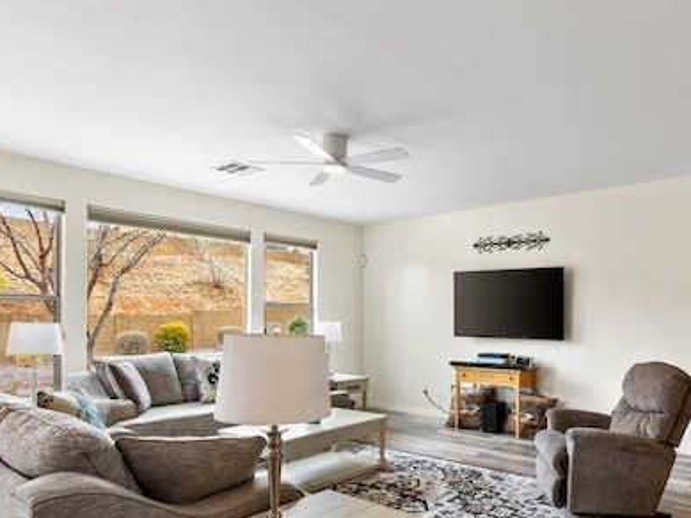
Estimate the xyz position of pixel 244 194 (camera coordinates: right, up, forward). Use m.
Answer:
(-1.04, 0.67, 5.67)

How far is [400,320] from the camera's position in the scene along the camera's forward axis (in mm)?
6744

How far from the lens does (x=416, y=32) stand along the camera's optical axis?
2420 mm

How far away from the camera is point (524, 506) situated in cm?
303

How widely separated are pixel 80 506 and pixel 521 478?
10.4 feet

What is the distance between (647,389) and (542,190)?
259cm

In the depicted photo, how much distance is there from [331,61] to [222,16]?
57 cm

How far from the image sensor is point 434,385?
6202 mm

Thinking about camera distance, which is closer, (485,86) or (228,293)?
(485,86)

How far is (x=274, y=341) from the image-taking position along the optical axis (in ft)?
4.84

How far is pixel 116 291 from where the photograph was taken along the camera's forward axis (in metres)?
5.18

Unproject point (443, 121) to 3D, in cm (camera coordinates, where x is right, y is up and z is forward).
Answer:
(68, 92, 344)

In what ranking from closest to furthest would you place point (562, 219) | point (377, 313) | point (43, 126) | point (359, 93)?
1. point (359, 93)
2. point (43, 126)
3. point (562, 219)
4. point (377, 313)

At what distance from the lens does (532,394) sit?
16.9ft

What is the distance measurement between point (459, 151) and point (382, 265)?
323 cm

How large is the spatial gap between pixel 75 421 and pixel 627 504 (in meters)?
2.95

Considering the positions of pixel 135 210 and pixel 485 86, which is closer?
pixel 485 86

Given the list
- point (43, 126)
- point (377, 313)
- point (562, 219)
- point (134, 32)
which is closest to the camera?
point (134, 32)

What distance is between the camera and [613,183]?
475 cm

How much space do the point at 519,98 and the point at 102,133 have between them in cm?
294

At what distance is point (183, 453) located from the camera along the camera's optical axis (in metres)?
1.75

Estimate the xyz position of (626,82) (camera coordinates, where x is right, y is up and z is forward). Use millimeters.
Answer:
(1589, 989, 2737)

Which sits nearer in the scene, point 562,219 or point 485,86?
point 485,86
